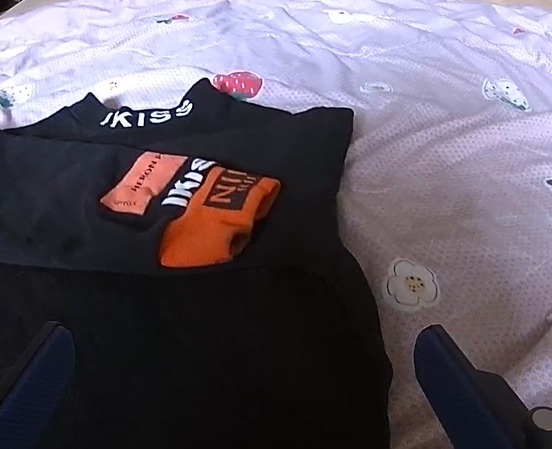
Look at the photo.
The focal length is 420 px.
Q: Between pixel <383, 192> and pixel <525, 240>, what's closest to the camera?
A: Should be pixel <525, 240>.
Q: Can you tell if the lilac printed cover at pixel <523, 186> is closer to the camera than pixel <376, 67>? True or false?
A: true
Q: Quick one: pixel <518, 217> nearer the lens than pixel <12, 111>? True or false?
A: true
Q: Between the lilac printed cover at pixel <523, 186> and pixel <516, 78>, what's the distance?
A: Around 0.207 m.
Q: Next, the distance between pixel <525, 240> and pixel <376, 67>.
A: Roughly 0.278 m in a straight line.
